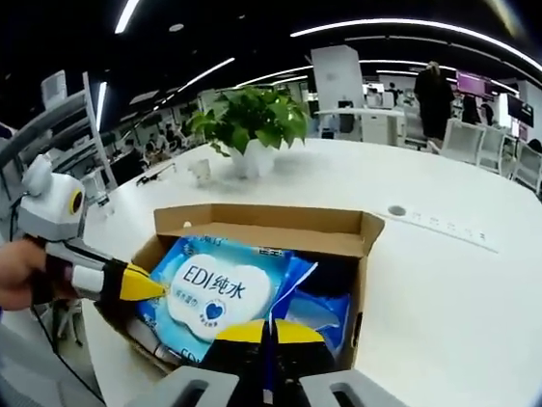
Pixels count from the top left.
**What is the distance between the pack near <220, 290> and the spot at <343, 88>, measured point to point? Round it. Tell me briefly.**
5.7 meters

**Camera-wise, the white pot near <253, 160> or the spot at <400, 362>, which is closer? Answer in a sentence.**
The spot at <400, 362> is the nearer one.

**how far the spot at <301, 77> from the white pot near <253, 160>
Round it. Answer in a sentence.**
I'd say 5.7 meters.

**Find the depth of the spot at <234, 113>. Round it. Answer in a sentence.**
Its depth is about 0.5 meters.

